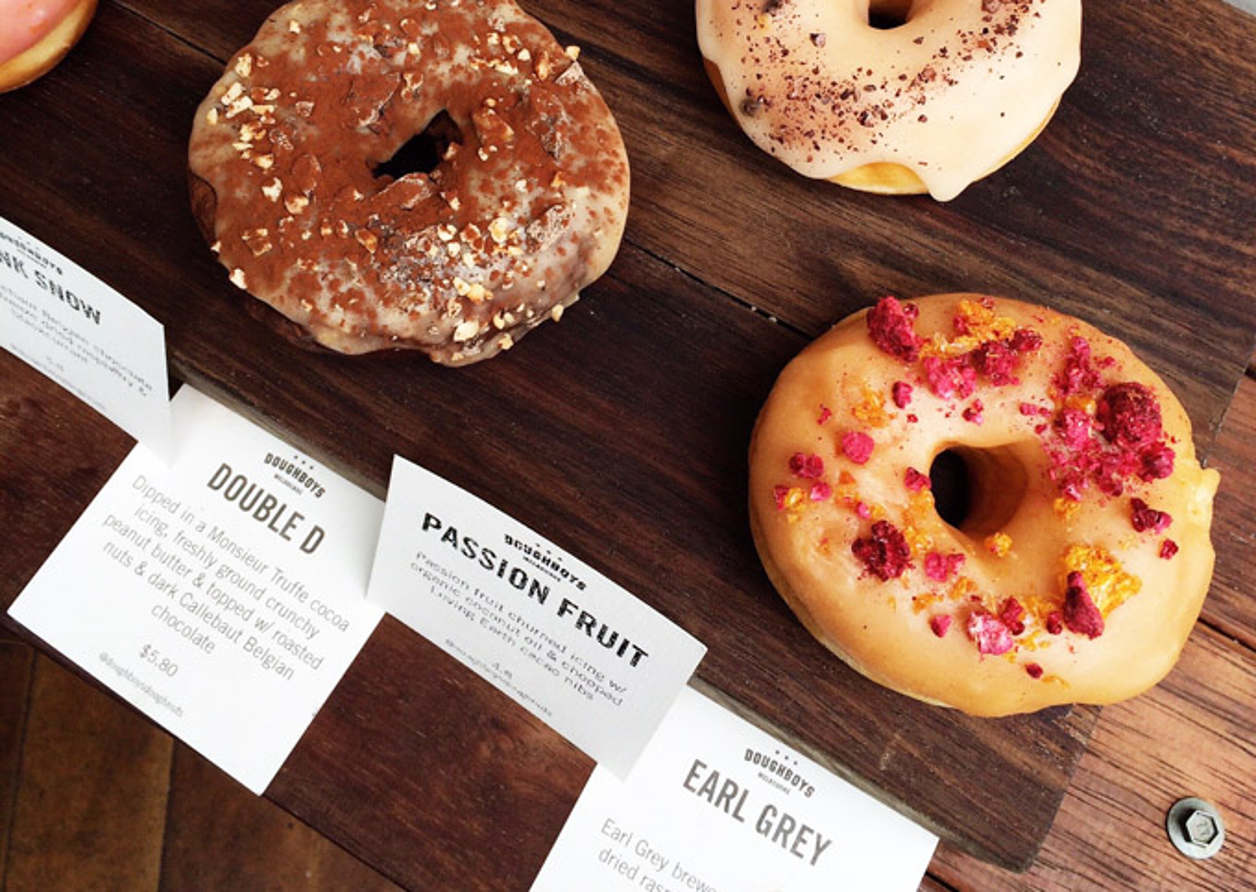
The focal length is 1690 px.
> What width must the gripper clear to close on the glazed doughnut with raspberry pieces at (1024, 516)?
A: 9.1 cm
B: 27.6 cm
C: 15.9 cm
A
